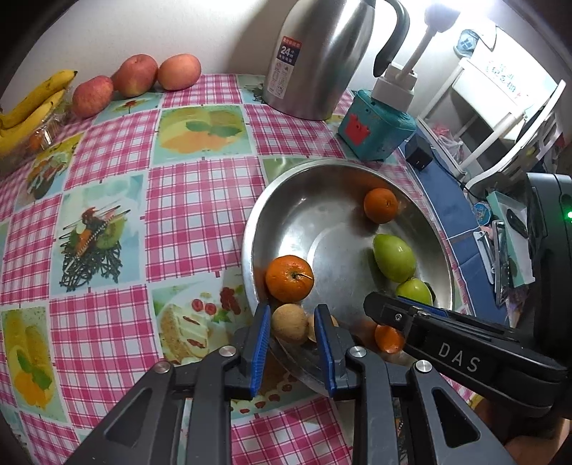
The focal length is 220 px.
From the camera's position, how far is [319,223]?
0.217 metres

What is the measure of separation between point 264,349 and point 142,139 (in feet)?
0.867

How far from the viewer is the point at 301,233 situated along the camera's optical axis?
20.6 centimetres

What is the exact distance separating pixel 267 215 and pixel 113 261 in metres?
0.144

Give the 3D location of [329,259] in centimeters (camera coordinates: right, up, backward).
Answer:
(3.7, -0.7, -20.5)

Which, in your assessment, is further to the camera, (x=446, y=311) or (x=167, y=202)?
(x=167, y=202)

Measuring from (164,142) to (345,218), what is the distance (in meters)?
0.227

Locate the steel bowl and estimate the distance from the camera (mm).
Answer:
(250, 250), 151 mm

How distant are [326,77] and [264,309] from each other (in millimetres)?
299

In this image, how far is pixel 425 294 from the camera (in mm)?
179

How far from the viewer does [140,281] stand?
5.83 inches

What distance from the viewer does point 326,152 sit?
267mm

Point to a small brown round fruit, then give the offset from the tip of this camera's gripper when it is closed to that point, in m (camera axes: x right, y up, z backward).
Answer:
[289,322], offset (0.000, -0.005, 0.012)

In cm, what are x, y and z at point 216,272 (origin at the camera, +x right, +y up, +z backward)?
(-6.0, -1.7, -17.1)

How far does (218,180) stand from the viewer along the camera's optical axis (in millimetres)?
205

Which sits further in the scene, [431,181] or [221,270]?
[431,181]

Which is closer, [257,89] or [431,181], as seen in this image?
[257,89]

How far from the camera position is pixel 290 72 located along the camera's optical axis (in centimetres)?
22.3

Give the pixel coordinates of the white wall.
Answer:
(142, 28)

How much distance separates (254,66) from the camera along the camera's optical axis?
0.998 feet
